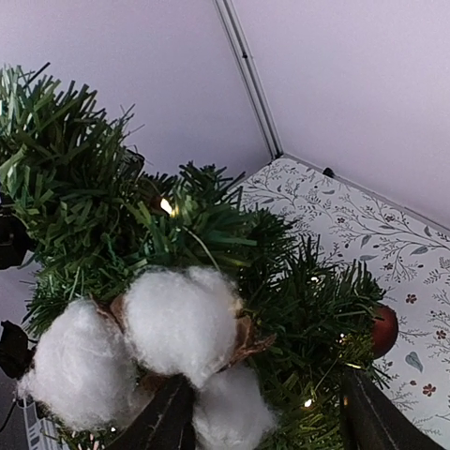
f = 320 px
<question>From the camera, which is not to the right of the other, the cotton boll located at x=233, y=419 or the red bauble?</question>
<answer>The cotton boll</answer>
<question>Swinging the camera to the right, is the red bauble lost from view earlier or later than the middle of the current shot?</question>
<answer>Later</answer>
